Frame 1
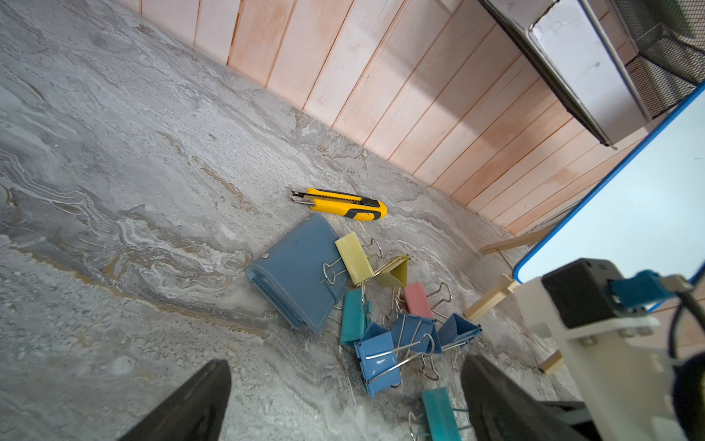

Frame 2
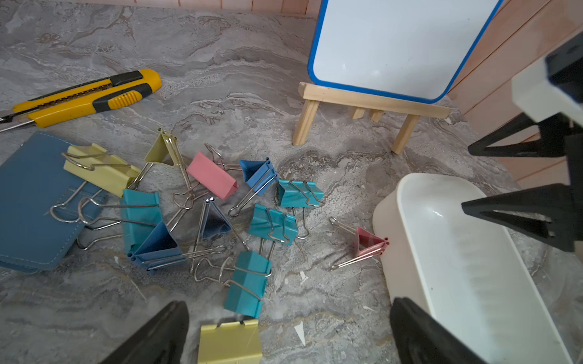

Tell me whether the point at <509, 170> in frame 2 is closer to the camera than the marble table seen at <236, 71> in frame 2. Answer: no
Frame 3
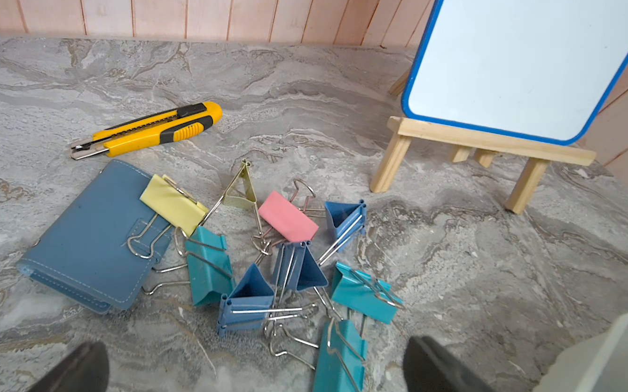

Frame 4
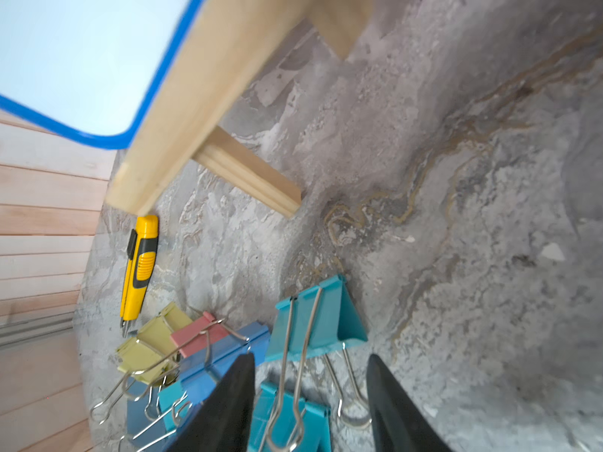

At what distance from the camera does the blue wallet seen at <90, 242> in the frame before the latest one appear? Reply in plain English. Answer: That's 0.201 m.
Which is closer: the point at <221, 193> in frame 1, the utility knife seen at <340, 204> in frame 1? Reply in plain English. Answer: The point at <221, 193> in frame 1 is closer.
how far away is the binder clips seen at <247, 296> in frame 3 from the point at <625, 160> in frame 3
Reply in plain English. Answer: It's about 0.682 m.
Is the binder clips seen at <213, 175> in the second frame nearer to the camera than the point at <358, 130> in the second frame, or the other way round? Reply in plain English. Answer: the binder clips seen at <213, 175> in the second frame
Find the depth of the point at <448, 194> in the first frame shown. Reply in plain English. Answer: Its depth is about 0.637 m.
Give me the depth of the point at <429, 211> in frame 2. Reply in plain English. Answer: Roughly 0.333 m.
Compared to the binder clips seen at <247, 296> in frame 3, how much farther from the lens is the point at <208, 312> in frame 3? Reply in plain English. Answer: Approximately 0.032 m.
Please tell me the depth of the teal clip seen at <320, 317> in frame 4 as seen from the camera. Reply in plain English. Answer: It's 0.131 m away.
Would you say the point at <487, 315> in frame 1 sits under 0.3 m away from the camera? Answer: no
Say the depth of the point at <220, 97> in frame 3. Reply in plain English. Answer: Approximately 0.367 m.
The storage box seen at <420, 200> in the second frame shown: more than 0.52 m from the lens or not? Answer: no
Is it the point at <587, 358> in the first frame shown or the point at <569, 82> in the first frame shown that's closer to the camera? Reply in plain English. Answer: I'd say the point at <587, 358> in the first frame shown.
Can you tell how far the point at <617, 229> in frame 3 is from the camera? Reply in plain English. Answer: Maybe 0.490 m.
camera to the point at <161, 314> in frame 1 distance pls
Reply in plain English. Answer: It's 0.172 m away.
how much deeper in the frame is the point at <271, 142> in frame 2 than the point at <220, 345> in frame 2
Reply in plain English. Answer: 0.124 m more distance.
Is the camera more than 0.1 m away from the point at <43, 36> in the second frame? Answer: yes
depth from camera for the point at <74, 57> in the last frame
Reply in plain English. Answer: Estimated at 0.075 m.
